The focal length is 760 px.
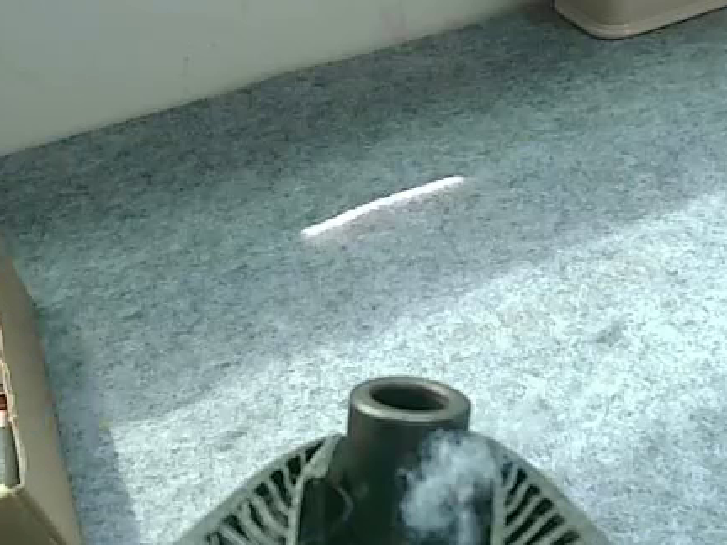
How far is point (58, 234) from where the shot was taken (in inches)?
15.01

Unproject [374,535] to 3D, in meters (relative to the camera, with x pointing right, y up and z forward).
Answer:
(0.002, -0.038, 0.109)

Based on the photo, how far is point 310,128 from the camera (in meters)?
0.42

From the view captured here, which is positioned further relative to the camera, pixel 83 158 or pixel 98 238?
pixel 83 158

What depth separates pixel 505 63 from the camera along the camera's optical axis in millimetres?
448

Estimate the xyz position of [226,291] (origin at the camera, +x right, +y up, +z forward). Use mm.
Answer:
(-58, -8, 330)

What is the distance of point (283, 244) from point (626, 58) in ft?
0.76

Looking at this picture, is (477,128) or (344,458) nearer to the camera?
(344,458)

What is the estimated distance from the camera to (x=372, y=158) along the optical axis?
0.39 meters

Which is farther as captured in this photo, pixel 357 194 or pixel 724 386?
pixel 357 194

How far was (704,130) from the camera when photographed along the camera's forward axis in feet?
1.21

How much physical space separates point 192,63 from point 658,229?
277 millimetres

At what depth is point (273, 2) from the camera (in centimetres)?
44.7

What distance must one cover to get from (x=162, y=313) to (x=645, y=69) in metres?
0.29

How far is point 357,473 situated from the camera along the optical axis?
0.11 meters

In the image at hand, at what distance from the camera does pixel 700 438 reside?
239 millimetres

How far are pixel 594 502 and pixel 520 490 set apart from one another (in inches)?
5.50
